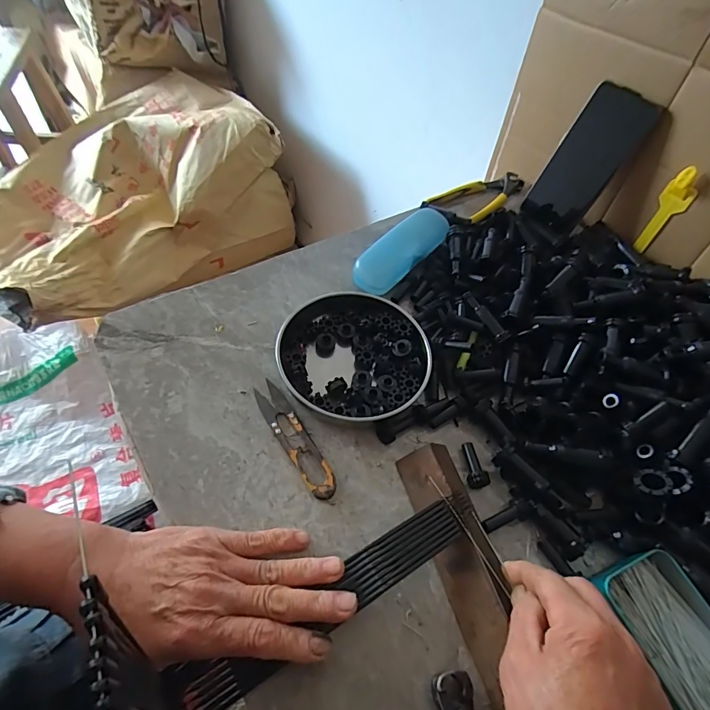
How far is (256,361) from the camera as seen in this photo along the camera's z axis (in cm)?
40.9

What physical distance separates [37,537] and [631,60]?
724 millimetres

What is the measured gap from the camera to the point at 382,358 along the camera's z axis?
41.0 cm

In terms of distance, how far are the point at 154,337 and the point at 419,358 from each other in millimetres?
257

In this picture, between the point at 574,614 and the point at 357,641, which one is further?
the point at 357,641

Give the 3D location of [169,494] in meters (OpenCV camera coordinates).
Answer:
(-0.145, 0.109, 0.334)

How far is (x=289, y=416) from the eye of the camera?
0.375 meters

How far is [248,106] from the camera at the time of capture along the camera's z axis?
3.657 ft

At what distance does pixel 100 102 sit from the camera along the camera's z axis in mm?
1216

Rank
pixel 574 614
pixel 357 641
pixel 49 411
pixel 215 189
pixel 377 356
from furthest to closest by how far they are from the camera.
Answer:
pixel 49 411, pixel 215 189, pixel 377 356, pixel 357 641, pixel 574 614

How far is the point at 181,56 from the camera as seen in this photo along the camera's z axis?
1.284m

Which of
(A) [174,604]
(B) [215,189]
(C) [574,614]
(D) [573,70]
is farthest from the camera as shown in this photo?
(B) [215,189]

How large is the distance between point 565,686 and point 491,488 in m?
0.166

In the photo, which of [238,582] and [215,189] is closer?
[238,582]

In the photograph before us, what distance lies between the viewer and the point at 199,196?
1.046 m

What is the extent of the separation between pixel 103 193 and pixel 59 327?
386 mm

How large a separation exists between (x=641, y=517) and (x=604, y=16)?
54.7 cm

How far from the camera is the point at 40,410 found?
1.182 m

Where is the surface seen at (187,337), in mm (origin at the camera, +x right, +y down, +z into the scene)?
(-164, -17, 417)

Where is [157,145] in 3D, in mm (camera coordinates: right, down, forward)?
(-505, -536, 1092)

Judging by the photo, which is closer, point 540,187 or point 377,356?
point 377,356

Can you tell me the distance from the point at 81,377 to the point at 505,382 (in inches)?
45.88

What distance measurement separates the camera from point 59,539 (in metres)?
0.271
